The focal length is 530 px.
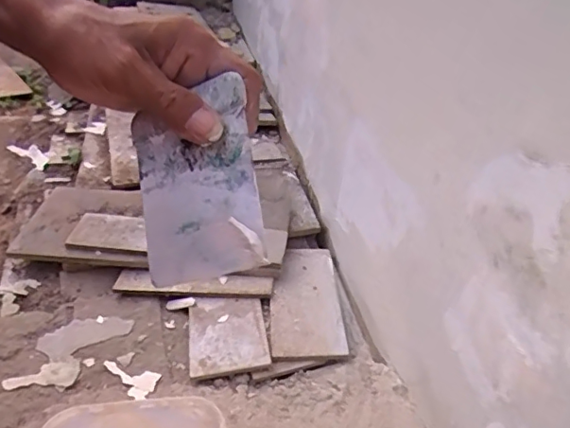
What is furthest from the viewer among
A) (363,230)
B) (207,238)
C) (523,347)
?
(363,230)

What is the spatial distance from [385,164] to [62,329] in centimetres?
42.2

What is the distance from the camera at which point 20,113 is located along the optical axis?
3.692 ft

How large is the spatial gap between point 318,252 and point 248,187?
1.564ft

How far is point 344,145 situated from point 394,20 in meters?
0.182

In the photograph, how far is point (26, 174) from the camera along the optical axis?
915mm

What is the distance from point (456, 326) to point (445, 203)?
108 millimetres

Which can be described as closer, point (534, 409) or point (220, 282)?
point (534, 409)

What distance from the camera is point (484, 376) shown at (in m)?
0.407

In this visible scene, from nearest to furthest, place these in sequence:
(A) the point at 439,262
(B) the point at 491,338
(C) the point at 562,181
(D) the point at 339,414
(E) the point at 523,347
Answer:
(C) the point at 562,181 → (E) the point at 523,347 → (B) the point at 491,338 → (A) the point at 439,262 → (D) the point at 339,414

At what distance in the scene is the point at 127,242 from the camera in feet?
2.328

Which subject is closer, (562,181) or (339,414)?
(562,181)

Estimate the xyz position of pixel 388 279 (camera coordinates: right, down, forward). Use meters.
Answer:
(0.115, 0.073, 0.578)

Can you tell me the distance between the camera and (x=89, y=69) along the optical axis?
0.289m

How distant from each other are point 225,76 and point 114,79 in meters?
0.058

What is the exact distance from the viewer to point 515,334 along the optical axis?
0.369 m

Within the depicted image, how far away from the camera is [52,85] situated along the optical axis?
4.134 feet

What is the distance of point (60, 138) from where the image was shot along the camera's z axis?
100.9cm

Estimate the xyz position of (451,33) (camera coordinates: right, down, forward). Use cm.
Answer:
(16.4, -17.8, 51.2)

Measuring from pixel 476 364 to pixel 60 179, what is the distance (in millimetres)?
741

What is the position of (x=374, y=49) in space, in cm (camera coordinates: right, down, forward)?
(11.2, -20.5, 65.3)

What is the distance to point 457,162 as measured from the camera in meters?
0.454

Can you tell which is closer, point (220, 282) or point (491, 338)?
point (491, 338)
